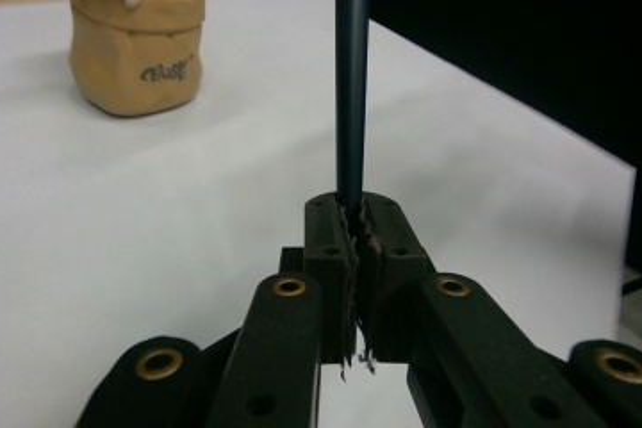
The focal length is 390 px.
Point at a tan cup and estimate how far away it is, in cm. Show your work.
Position in the image: (134, 49)
Opposite edges: (70, 57), (198, 57)
Size in pixels = 198 - 70 = 128 px
Physical size ≈ 7.9 cm
Depth = focal length · physical size / size in pixels = 390 · 7.9 / 128 = 24.1 cm
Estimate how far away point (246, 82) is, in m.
0.335
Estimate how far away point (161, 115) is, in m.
0.273
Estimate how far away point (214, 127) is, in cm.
28.1
